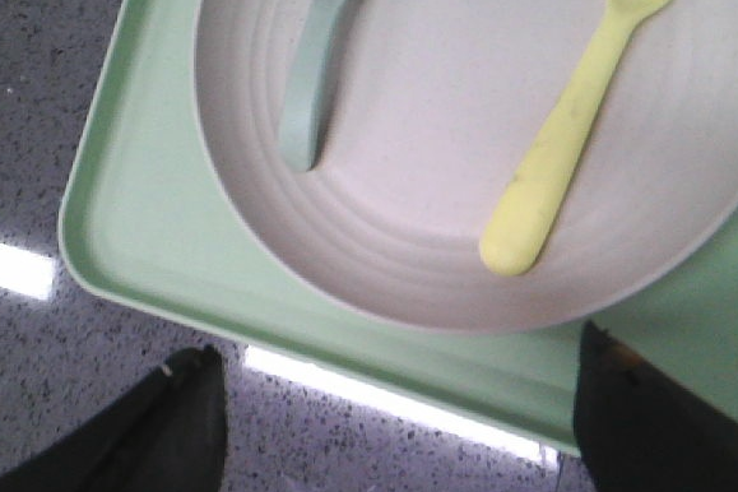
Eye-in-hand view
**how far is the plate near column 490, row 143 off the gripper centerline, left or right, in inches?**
Maybe 1.5 inches right.

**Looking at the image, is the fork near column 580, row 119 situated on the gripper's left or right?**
The answer is right.

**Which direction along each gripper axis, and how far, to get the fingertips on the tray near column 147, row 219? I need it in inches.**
The gripper should go 4.5 inches left, 1.3 inches down and 6.9 inches forward.

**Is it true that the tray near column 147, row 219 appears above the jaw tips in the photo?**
Yes.

